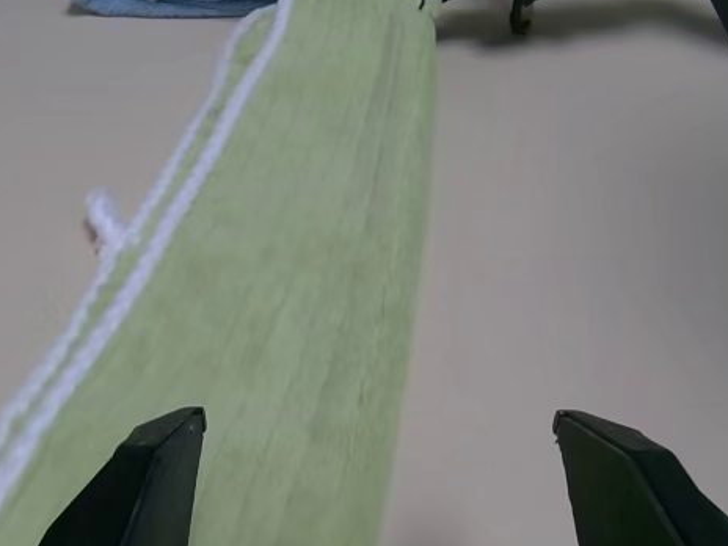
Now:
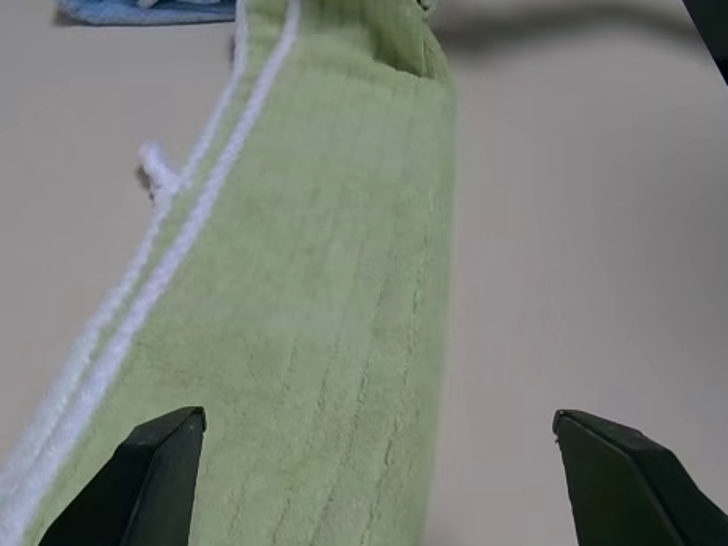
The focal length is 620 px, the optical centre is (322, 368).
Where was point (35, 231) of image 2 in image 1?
out of view
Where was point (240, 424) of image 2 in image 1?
hidden
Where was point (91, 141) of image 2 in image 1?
[62, 166]
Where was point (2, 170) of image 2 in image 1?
out of view
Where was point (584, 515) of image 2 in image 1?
on the gripper
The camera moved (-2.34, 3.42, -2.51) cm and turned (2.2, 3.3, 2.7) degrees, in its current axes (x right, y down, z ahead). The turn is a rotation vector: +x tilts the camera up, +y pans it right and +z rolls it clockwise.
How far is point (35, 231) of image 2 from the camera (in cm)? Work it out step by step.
Match in image 1: out of view, so can't triangulate
Depth ≈ 23.9 cm
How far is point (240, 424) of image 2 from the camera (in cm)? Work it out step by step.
Match in image 1: hidden, so can't triangulate
Depth ≈ 17.9 cm
